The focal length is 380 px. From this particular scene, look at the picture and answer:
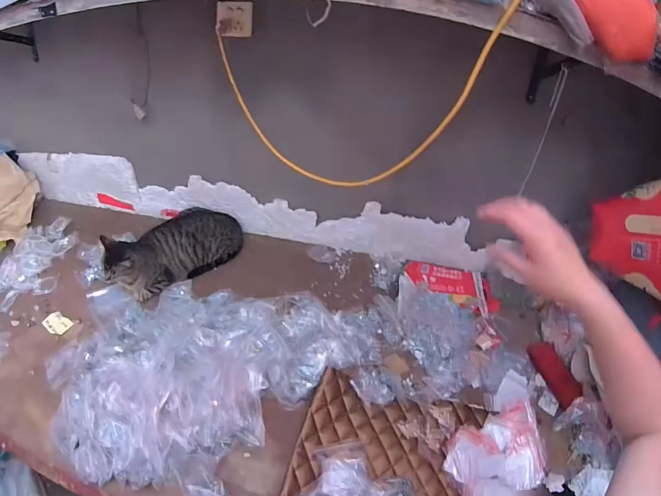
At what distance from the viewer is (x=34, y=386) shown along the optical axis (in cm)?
69.4

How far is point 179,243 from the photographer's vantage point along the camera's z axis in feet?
3.209

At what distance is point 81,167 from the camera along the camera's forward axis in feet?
3.617

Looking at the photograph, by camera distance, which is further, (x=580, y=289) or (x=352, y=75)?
(x=352, y=75)

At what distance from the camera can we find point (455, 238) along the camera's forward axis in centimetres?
107.6

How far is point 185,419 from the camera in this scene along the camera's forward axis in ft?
2.209

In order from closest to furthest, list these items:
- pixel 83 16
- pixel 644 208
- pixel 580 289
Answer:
pixel 580 289 < pixel 644 208 < pixel 83 16

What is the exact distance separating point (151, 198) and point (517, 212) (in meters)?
1.117

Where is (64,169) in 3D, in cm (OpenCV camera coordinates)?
(-96.9, -28.1, 111.2)

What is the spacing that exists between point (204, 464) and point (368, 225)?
776 mm

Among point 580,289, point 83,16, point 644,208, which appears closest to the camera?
point 580,289

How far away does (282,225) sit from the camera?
3.741ft

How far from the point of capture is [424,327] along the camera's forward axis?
95.4cm

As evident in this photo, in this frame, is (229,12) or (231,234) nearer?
(229,12)

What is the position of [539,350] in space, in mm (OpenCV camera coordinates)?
(586, 288, 915)

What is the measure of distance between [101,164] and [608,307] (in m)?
1.346

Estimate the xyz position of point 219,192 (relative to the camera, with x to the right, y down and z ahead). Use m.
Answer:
(-0.332, -0.166, 1.091)

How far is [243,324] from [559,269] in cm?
72.5

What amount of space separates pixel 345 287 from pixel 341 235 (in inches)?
7.11

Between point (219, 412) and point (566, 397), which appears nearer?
point (219, 412)

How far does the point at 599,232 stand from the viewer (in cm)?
74.3

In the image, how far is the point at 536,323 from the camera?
3.258 feet

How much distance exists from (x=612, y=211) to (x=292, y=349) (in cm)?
82.4
